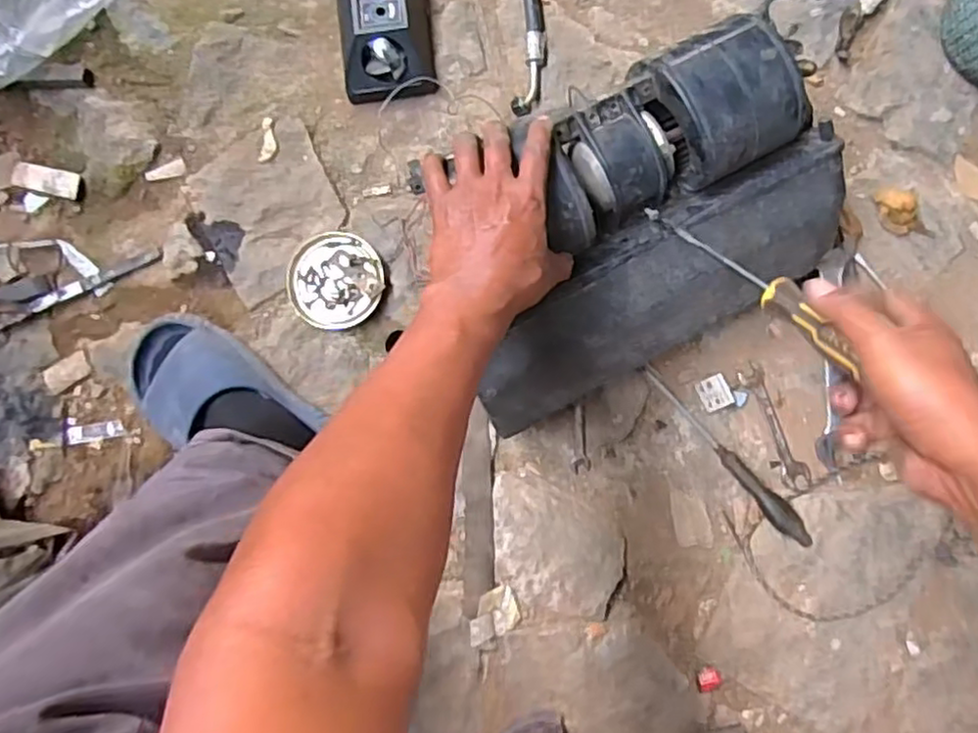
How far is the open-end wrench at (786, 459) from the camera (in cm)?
77.4
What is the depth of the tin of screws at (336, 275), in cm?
76.6
